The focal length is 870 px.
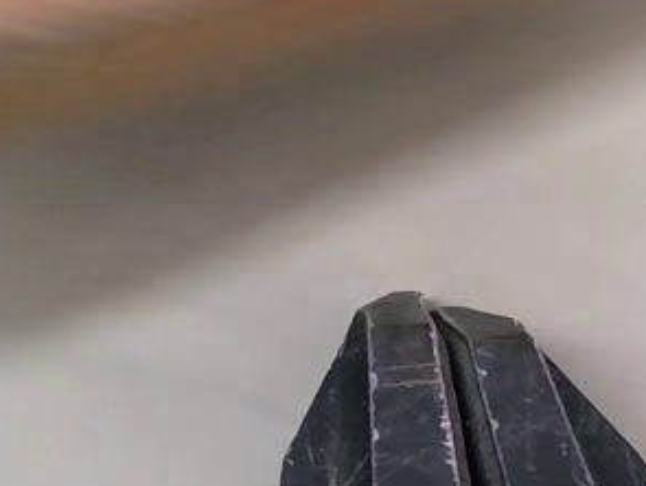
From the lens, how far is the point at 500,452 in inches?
2.58

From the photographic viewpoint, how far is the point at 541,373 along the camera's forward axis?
7.4 cm

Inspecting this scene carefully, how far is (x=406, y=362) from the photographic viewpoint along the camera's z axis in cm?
7.6

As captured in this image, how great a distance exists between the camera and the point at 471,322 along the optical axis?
0.280 ft
